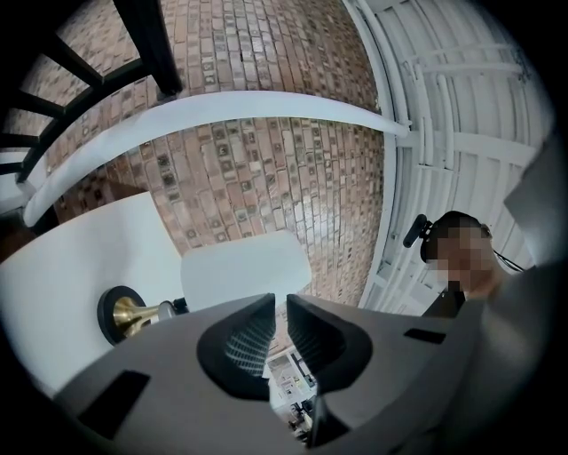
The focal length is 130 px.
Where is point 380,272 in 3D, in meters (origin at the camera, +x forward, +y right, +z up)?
(1.992, 1.749, -0.841)

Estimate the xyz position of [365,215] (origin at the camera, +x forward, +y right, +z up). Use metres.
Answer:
(1.197, 0.826, 0.092)

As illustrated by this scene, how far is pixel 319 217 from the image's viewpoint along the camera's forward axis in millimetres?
931

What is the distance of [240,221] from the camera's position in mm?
698

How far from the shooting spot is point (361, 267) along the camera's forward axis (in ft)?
5.062

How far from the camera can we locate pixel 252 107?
38.6 cm

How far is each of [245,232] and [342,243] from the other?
0.878 m

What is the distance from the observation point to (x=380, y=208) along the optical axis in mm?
1298

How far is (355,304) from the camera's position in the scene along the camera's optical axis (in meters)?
2.024

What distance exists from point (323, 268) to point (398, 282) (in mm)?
1465

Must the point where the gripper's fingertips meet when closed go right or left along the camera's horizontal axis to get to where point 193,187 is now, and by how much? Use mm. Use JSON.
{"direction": "left", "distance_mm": 413}

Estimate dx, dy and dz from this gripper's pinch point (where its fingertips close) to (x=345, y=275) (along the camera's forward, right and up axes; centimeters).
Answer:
(131.0, 74.0, -54.1)

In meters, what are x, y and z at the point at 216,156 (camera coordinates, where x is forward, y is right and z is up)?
(0.546, -0.295, 0.313)

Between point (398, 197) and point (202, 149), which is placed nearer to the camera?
point (202, 149)

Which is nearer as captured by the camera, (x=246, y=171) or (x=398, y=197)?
(x=246, y=171)

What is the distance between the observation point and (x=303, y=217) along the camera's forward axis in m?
0.869

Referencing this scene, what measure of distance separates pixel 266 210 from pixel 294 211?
18.0 centimetres

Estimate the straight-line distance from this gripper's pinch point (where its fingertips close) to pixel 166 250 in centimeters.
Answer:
64.7

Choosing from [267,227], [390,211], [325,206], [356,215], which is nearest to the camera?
[267,227]

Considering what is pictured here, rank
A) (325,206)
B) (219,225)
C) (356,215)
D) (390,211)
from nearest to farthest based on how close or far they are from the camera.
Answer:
(219,225), (325,206), (356,215), (390,211)

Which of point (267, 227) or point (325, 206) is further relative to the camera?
point (325, 206)

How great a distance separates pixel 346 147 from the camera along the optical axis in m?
0.843

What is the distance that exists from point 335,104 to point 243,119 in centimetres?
44.1

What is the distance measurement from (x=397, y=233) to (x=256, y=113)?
2516mm

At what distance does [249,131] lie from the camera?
0.568 meters

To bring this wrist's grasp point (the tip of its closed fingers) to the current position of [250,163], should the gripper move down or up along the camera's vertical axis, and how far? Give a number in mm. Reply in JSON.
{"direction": "up", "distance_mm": 360}

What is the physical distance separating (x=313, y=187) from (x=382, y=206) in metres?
1.071
